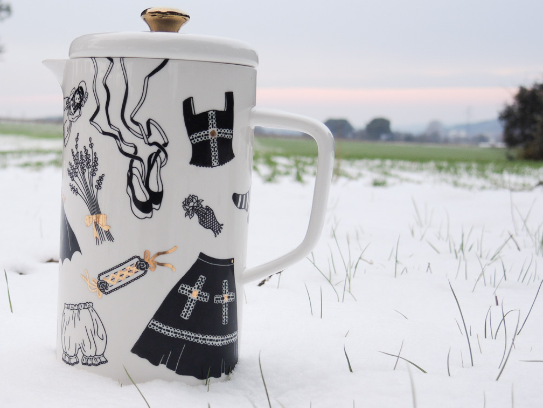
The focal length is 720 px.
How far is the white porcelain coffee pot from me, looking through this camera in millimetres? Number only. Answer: 393
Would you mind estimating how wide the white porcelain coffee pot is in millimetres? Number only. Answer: 145
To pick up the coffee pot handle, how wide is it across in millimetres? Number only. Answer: 58
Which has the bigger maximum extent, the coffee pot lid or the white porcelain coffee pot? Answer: white porcelain coffee pot
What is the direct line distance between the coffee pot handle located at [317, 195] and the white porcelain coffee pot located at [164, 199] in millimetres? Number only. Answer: 99
